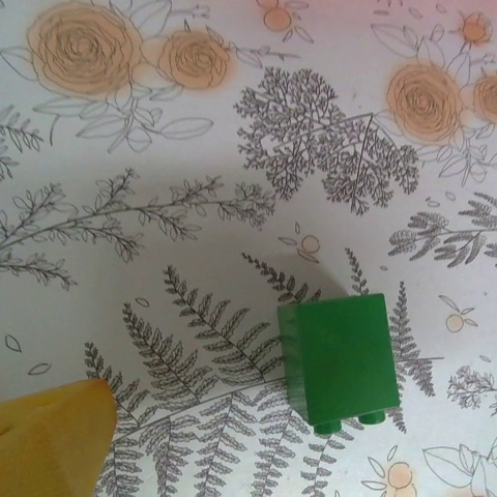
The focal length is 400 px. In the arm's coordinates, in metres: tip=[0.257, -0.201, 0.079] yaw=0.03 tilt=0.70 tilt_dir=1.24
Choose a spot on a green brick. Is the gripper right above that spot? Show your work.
Green brick: pixel (339, 360)
Spot straight below the gripper: (265, 370)
Offset right in the picture: about 0.018 m
Offset up in the picture: about 0.005 m
Picture right, in the arm's axes = (cos(yaw), sin(yaw)) = (cos(0.03), sin(0.03)) = (1.000, 0.030)
Picture up, in the arm's axes = (-sin(yaw), cos(yaw)) = (-0.030, 1.000)
Move = offset right * picture right + offset up * picture up = 0.018 * (1.000, 0.030) + 0.005 * (-0.030, 1.000) = (0.018, 0.006) m
Goal = tip + move = (0.257, -0.201) + (0.018, 0.006) = (0.275, -0.195) m
Length of the move = sqrt(0.018^2 + 0.006^2) = 0.019 m
Lined up (within 0.02 m)? 0.019 < 0.02, so yes
